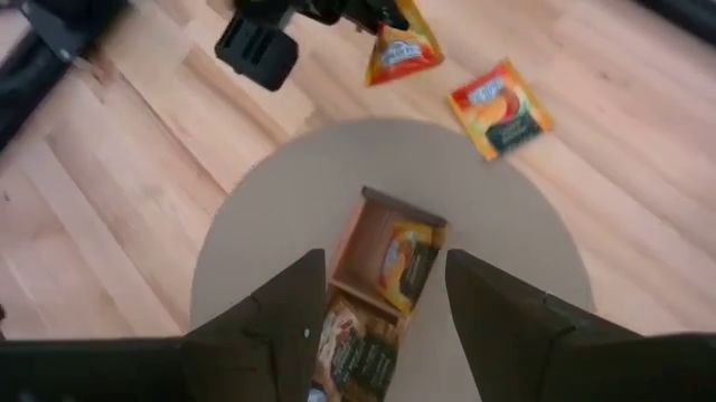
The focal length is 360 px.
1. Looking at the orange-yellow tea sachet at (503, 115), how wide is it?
About 6.4 centimeters, judging by the image.
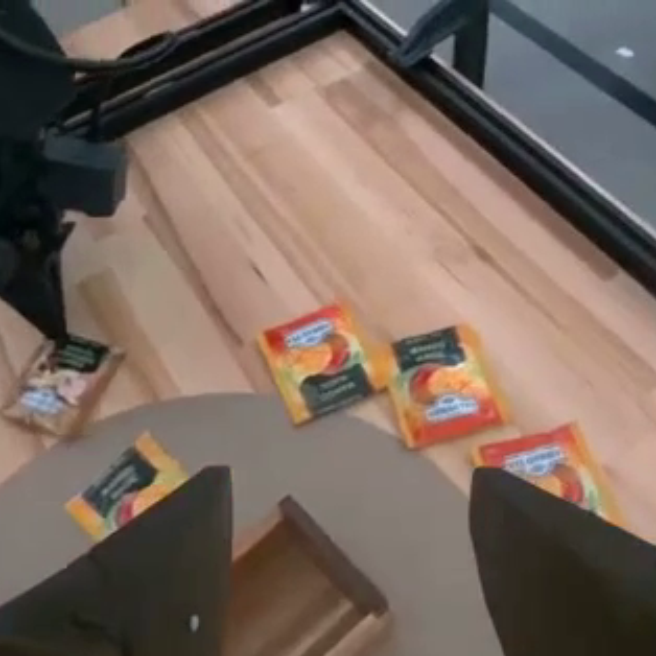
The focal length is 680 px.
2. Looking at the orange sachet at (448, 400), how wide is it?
About 6.0 centimeters, judging by the image.
